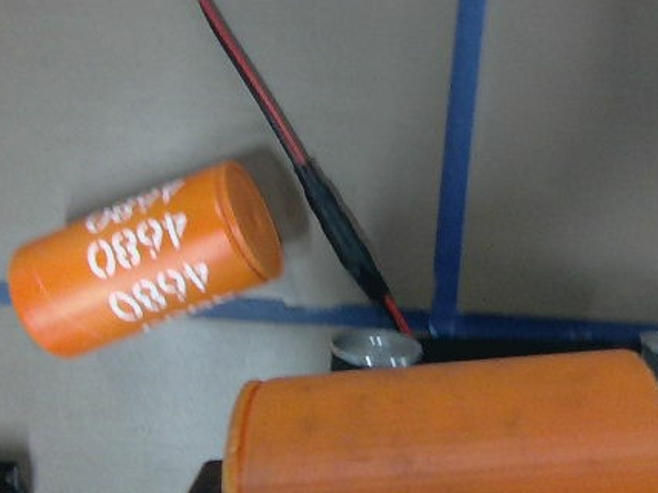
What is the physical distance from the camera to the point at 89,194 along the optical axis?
280 millimetres

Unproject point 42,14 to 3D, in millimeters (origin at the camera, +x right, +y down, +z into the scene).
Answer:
(-104, -85, 266)

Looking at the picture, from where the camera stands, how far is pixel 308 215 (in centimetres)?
27.3

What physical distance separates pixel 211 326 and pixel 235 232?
0.068 metres

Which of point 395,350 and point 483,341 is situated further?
point 483,341

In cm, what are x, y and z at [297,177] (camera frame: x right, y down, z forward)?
(-1.2, -2.6, 27.0)

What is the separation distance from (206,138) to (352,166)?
56 millimetres

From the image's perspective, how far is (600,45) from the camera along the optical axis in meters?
0.248

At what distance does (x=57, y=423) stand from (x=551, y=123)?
229 mm

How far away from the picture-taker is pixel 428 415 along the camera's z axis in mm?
140

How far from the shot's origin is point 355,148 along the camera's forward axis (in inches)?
10.44

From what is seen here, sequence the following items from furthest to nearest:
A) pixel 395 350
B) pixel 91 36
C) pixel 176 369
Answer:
1. pixel 176 369
2. pixel 91 36
3. pixel 395 350

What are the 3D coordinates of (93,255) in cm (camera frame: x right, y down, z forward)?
(-7.6, 0.3, 23.7)

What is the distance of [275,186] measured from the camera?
0.272 meters

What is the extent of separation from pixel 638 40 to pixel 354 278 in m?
0.136

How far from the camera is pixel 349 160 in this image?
26.6 centimetres

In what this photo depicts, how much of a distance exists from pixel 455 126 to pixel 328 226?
60 millimetres

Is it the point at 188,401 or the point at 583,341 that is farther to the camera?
the point at 188,401

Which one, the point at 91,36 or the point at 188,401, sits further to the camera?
the point at 188,401

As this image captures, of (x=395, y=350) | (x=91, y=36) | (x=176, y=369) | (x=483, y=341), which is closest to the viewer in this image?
(x=395, y=350)

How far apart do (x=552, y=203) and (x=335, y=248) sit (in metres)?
0.083

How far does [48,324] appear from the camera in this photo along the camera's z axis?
0.243 metres

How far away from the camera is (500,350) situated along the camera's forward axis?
0.794 feet
